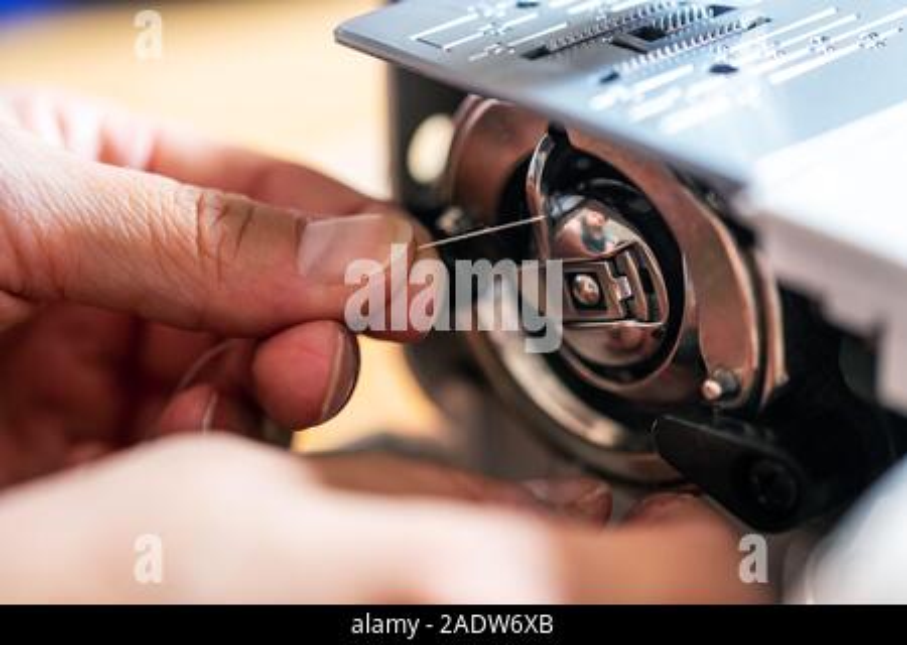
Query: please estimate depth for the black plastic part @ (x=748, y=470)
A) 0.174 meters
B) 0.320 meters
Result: B
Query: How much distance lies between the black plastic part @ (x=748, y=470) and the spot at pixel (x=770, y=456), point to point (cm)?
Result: 0.5 centimeters
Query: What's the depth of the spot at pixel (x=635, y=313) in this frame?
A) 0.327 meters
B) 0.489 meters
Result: A
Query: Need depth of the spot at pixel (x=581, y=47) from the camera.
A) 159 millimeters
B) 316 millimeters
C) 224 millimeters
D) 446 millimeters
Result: B
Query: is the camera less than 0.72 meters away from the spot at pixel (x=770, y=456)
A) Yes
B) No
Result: A
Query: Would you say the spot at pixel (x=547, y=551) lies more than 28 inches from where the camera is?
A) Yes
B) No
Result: B
